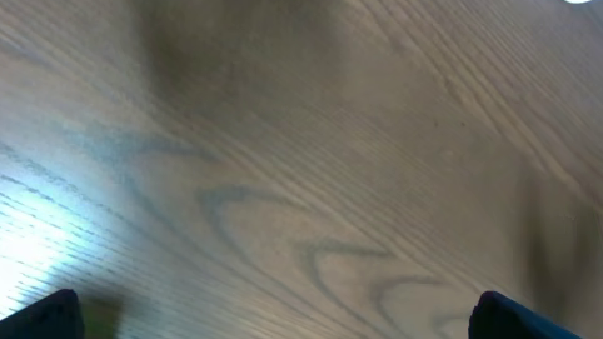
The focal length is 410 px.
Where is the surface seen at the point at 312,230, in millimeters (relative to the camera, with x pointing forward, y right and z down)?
(395, 9, 59)

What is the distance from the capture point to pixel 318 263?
1.320ft

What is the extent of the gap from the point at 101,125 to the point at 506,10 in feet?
1.450

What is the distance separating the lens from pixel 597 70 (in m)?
0.548

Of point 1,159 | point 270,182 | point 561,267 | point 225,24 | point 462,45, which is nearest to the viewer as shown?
point 1,159

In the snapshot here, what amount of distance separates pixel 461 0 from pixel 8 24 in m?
0.419

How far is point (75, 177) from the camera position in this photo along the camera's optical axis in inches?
11.84

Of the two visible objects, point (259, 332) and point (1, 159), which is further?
point (259, 332)

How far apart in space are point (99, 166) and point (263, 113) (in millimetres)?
143

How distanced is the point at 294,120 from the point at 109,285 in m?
0.212

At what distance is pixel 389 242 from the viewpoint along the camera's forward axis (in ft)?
1.434

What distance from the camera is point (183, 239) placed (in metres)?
0.342

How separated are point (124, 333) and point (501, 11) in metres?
0.505

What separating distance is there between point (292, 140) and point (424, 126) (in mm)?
154

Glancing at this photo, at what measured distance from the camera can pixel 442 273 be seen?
0.474 metres

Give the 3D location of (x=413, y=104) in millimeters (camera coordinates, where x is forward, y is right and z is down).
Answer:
(429, 115, -67)

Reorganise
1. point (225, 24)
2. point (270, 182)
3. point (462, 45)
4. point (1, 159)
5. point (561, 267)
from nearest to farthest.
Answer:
point (1, 159)
point (225, 24)
point (270, 182)
point (462, 45)
point (561, 267)

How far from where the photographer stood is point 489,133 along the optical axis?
0.480 metres

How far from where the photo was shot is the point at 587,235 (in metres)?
0.581

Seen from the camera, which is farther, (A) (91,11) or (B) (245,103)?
(B) (245,103)

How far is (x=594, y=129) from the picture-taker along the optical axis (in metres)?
0.561

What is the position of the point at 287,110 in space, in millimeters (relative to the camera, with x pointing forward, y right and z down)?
(370, -14, -53)
